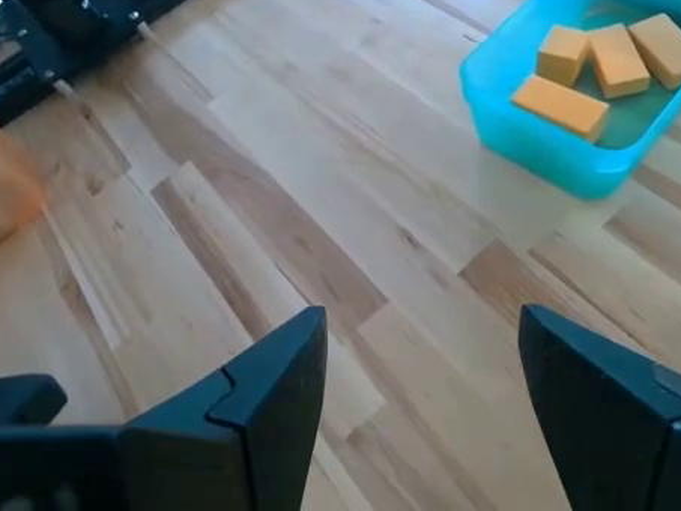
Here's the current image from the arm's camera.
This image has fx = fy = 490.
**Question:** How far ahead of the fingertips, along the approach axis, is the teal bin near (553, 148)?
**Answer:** 0.210 meters.

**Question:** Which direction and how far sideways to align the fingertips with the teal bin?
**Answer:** Just about 0.096 meters right.

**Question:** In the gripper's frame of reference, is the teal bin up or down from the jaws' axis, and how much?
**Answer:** Move 0.004 meters up.

